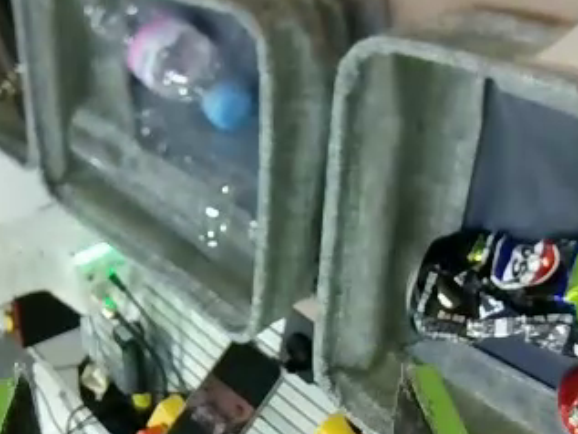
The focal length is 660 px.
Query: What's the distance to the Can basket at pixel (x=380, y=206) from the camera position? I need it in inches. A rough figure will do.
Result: about 14 in
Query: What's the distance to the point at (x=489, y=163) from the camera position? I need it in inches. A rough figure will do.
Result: about 14 in
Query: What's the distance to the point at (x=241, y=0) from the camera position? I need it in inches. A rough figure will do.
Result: about 13 in
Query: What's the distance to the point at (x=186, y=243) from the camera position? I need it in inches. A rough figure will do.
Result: about 20 in
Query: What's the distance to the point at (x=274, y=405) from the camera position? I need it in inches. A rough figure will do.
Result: about 33 in
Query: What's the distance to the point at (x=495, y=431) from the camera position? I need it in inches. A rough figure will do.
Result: about 15 in
